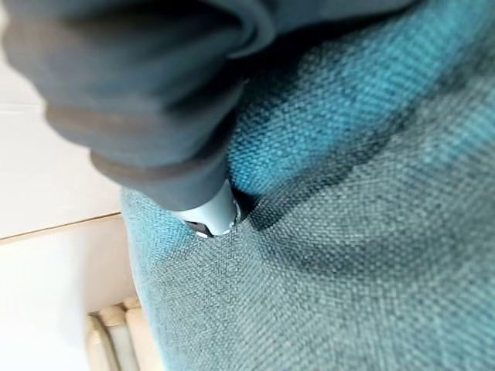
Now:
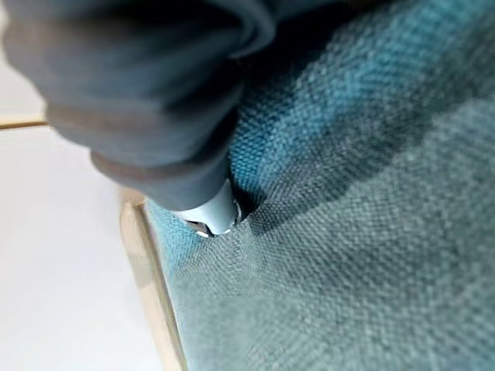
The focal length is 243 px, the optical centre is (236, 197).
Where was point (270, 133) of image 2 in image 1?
moved
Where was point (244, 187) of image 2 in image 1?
moved
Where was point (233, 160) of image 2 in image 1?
moved
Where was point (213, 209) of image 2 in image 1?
moved
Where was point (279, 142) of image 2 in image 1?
moved
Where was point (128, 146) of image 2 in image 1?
on the gripper
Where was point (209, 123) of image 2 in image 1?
on the gripper
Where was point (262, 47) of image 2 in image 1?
on the gripper
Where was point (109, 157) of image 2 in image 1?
on the gripper
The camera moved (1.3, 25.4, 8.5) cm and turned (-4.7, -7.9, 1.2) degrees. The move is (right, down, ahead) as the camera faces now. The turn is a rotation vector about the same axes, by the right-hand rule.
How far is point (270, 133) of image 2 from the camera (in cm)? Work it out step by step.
In image 1: it moved, so can't triangulate
Depth by eye ≈ 8.2 cm
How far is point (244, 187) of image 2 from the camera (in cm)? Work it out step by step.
In image 1: it moved, so can't triangulate
Depth by eye ≈ 9.7 cm
